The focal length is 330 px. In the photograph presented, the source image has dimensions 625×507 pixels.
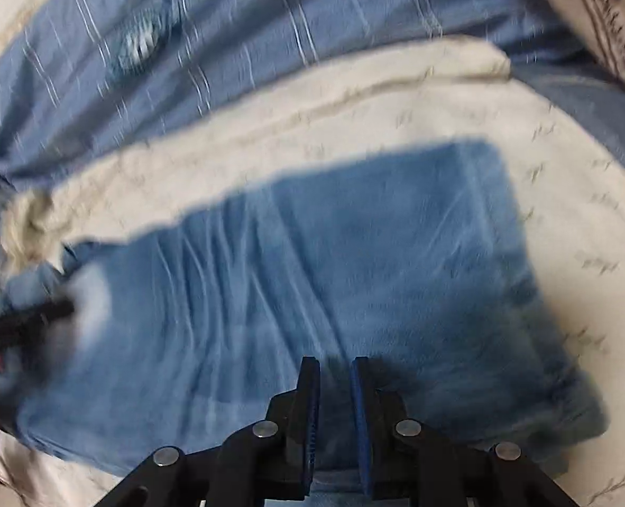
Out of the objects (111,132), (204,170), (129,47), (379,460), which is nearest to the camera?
(379,460)

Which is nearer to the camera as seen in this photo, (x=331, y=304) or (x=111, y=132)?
(x=331, y=304)

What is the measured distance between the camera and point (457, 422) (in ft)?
0.333

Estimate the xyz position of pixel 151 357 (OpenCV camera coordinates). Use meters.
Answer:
(-0.099, 0.061, 0.174)

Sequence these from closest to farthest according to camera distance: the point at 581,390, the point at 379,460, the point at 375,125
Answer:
1. the point at 379,460
2. the point at 581,390
3. the point at 375,125

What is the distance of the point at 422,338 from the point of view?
0.125 m

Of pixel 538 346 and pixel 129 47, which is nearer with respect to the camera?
pixel 538 346

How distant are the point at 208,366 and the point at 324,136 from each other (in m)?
0.196

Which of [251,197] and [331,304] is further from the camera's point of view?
[251,197]

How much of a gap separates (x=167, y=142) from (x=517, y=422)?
0.472 m

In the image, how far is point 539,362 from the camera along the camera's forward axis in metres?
0.101

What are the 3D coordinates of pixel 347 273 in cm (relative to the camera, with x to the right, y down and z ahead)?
(1.6, 0.9, 14.6)

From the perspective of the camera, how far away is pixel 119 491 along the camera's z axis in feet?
0.159

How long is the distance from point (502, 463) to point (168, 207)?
31.9 cm

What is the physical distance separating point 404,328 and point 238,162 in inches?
8.89

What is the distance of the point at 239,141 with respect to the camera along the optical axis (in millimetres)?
321

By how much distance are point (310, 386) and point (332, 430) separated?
3.3 centimetres

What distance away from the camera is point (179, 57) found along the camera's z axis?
364 millimetres

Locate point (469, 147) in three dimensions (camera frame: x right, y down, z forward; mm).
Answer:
(71, -51, 132)

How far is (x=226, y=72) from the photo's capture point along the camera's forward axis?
37.8 cm

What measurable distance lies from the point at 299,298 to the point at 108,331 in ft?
0.519

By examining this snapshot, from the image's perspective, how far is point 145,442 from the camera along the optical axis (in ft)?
0.456

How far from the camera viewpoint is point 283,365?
143mm
